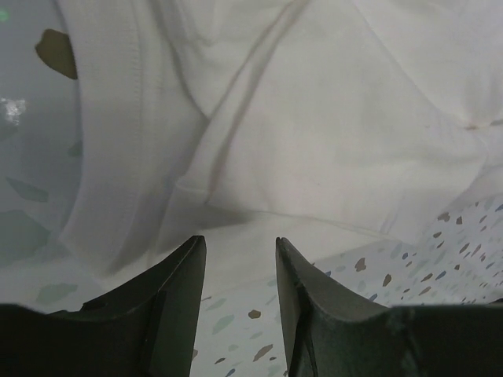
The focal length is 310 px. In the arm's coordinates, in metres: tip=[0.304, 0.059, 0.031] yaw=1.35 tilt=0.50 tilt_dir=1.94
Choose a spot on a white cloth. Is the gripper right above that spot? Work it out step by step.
White cloth: at (343, 106)
Spot straight below the gripper: (222, 214)
Gap right in the picture ≈ 0.071 m
Gap up in the picture ≈ 0.051 m
Picture right, in the arm's axes = (cos(yaw), sin(yaw)) = (cos(1.35), sin(1.35)) = (0.219, 0.976)
Picture up, in the arm's axes = (-sin(yaw), cos(yaw)) = (-0.976, 0.219)
Move = gap right · picture right + gap up · picture up = 0.071 · (0.219, 0.976) + 0.051 · (-0.976, 0.219) = (-0.034, 0.080) m
Target = tip + move = (0.304, 0.059) + (-0.034, 0.080) = (0.270, 0.139) m
Distance to move = √((-0.034)² + 0.080²) = 0.087 m
Lined up (within 0.02 m)? 0.087 ≥ 0.02, so no
